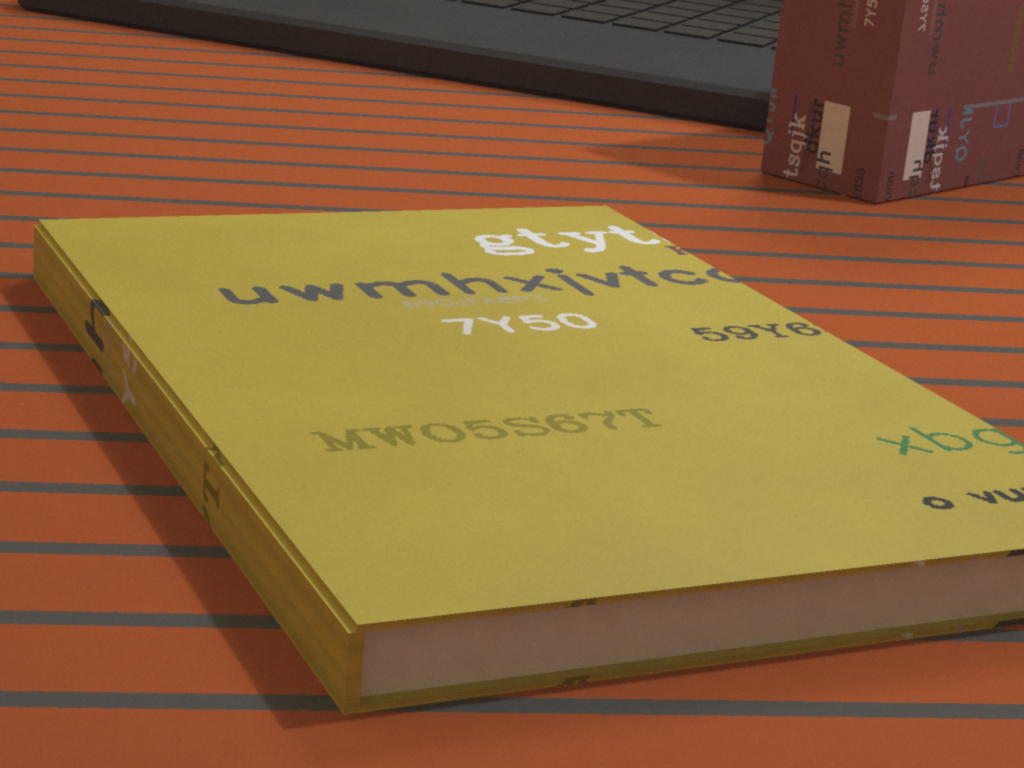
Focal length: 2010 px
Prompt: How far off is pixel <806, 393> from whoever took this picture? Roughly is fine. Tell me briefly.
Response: Maybe 332 mm.

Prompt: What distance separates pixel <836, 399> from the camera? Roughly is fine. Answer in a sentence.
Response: Its depth is about 330 mm.

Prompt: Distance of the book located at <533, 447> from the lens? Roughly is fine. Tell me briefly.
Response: About 297 mm from the camera.

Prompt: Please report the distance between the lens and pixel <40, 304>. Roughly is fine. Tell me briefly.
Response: Looks like 380 mm.

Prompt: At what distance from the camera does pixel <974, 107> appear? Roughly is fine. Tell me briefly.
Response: About 539 mm from the camera.

